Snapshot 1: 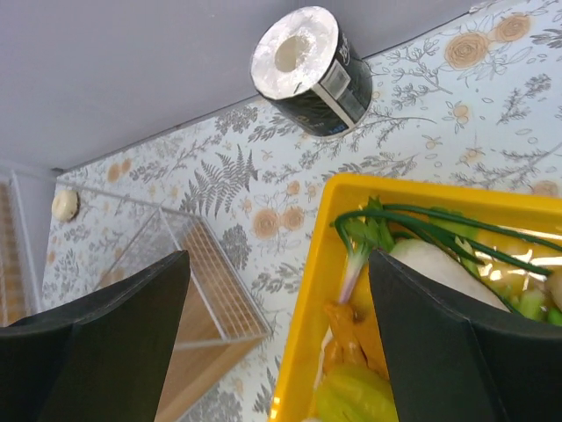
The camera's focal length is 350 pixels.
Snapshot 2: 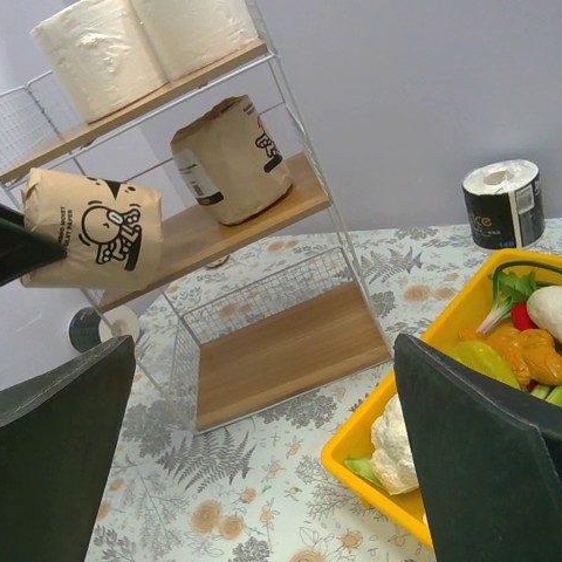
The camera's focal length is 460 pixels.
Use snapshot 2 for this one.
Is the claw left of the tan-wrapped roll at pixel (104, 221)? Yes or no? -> no
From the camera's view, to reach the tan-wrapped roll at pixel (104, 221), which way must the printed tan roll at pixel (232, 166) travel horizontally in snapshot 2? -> left
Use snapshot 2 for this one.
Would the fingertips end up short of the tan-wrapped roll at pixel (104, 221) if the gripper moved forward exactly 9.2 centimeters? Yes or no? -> yes
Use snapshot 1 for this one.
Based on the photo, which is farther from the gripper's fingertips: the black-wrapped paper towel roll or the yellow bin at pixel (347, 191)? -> the black-wrapped paper towel roll
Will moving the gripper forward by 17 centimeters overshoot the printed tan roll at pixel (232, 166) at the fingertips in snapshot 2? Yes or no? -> no
